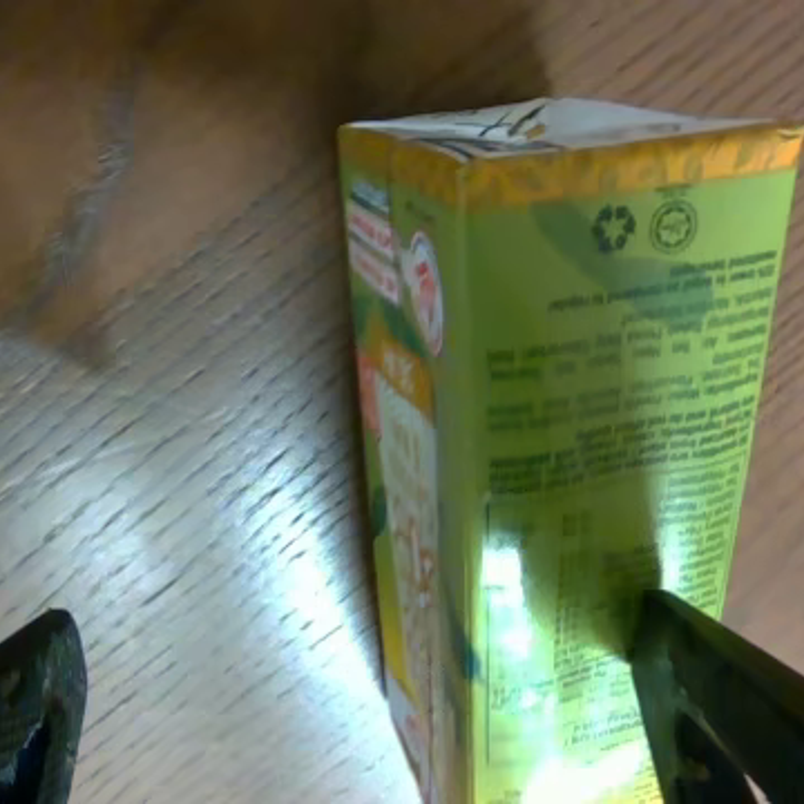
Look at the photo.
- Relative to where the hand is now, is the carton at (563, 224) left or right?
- Right.
